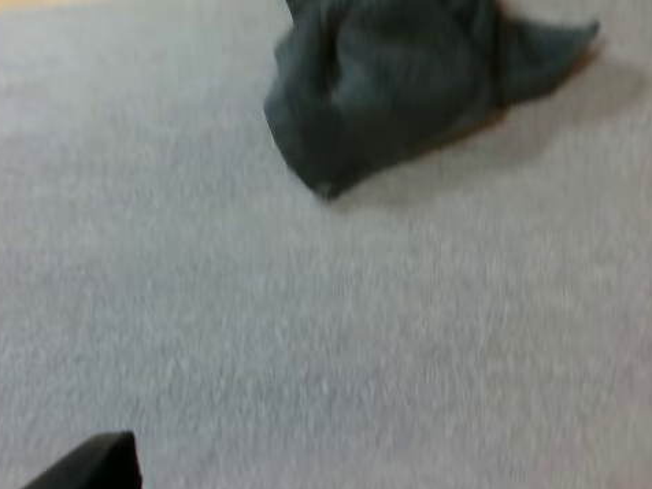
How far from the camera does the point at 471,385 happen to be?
1.468 ft

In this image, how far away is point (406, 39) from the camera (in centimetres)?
53.2

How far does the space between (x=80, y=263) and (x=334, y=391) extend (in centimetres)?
20.5

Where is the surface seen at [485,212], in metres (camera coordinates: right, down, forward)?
(0.097, -0.019, 0.505)

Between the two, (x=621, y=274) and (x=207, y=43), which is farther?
(x=207, y=43)

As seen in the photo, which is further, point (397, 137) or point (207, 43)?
point (207, 43)

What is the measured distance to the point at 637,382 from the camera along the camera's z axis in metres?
0.426

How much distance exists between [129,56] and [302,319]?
284mm

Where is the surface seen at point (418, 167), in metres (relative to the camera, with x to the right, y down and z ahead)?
(0.059, -0.049, 0.536)

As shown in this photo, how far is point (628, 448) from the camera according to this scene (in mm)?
409

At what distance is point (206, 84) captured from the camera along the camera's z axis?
2.048 feet

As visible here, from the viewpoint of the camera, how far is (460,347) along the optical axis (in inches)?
18.16

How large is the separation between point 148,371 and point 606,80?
0.340 meters

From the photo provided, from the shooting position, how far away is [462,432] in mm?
435

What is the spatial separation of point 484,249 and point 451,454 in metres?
0.127

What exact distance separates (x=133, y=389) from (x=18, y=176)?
211 millimetres

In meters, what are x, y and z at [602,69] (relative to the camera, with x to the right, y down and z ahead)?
(0.179, -0.113, 0.542)

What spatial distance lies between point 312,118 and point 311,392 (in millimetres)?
170

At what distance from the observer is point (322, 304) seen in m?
0.499

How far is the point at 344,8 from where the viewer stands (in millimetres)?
557

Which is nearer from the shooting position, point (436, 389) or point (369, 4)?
point (436, 389)
